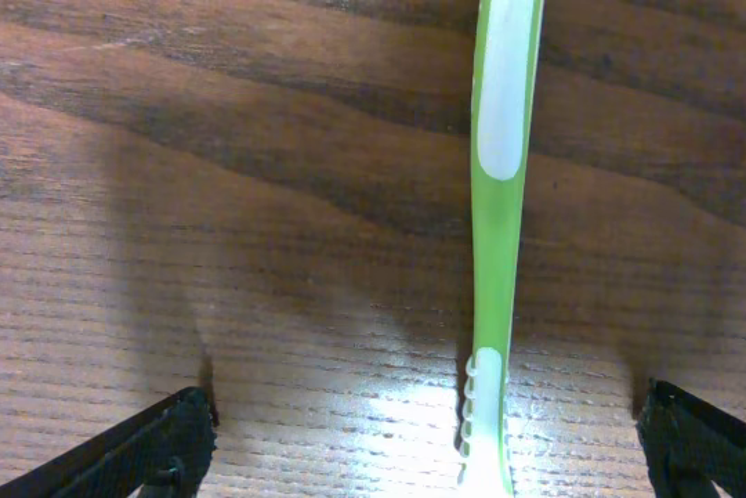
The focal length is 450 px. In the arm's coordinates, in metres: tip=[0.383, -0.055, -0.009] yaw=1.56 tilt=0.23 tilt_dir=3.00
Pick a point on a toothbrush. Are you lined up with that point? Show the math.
Toothbrush: at (507, 29)
Spot straight below the gripper: (412, 403)
Error right in the picture: about 0.015 m
Error up in the picture: about 0.073 m
Picture right, in the arm's axes = (cos(yaw), sin(yaw)) = (cos(1.56), sin(1.56)) = (0.011, 1.000)
Picture up, in the arm's axes = (-sin(yaw), cos(yaw)) = (-1.000, 0.011)
Move = error right * picture right + error up * picture up = 0.015 * (0.011, 1.000) + 0.073 * (-1.000, 0.011) = (-0.073, 0.016) m
Goal = tip + move = (0.383, -0.055) + (-0.073, 0.016) = (0.310, -0.039) m
Distance to move = sqrt((-0.073)^2 + 0.016^2) = 0.075 m
Lined up (within 0.02 m)? 0.075 >= 0.02, so no
